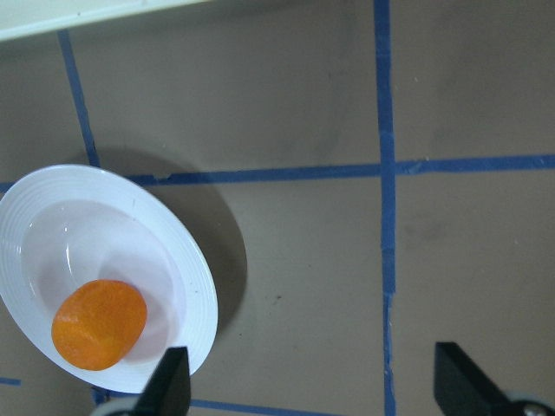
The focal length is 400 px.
[request] Which side of the round plate near 80,224 do I nudge, left or right, so it ends up farther from the middle of the image?
[reply] right
[request] Where would you grab the orange near 99,322, its right or left side, to pull it out toward the nearest side edge of the image?
[reply] left
